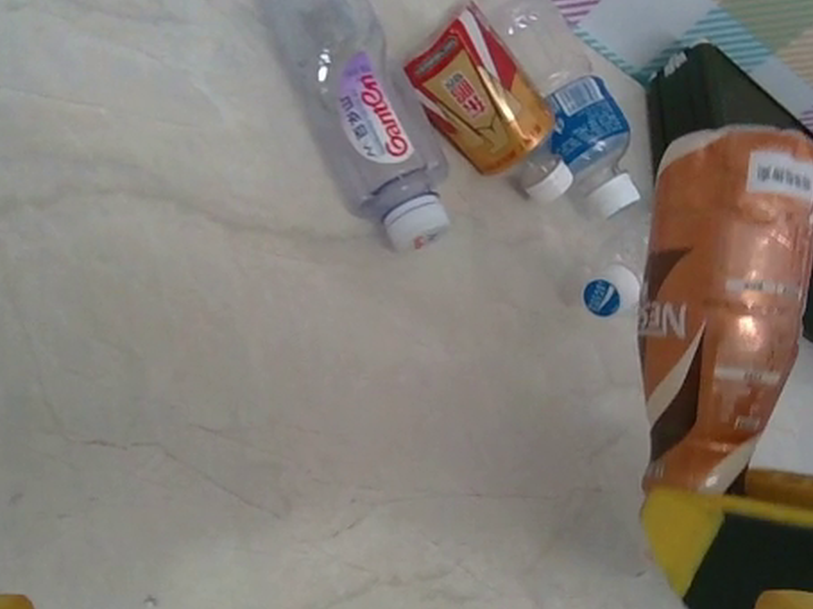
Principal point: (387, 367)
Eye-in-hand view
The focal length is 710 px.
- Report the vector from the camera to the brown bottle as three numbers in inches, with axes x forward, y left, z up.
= (9.5, -4.8, 2.4)
